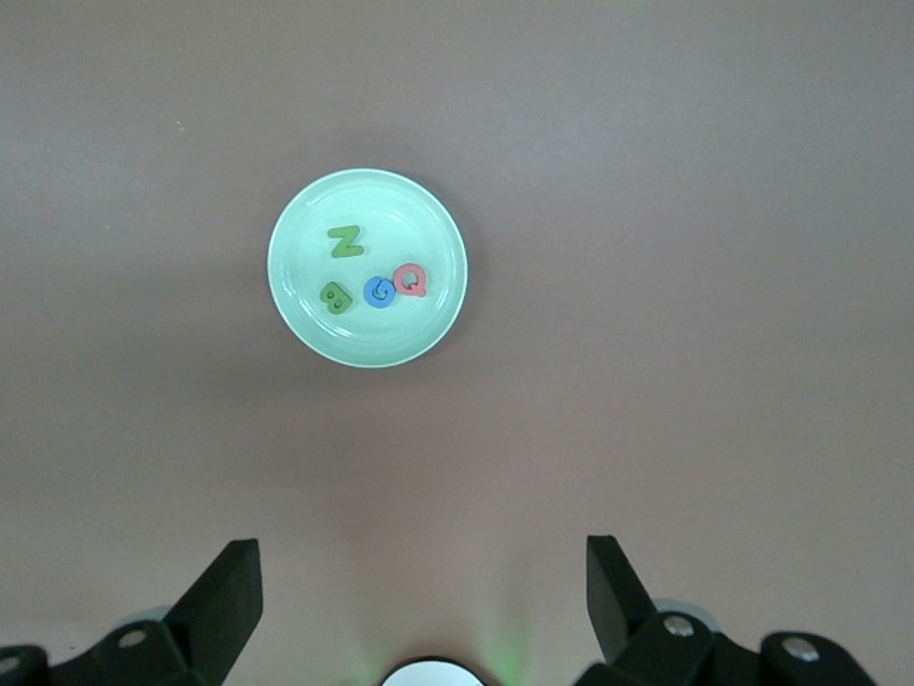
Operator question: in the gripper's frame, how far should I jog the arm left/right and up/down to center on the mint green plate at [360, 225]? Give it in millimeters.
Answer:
86 mm left, 134 mm up
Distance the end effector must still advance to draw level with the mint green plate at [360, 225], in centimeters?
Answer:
41.2 cm
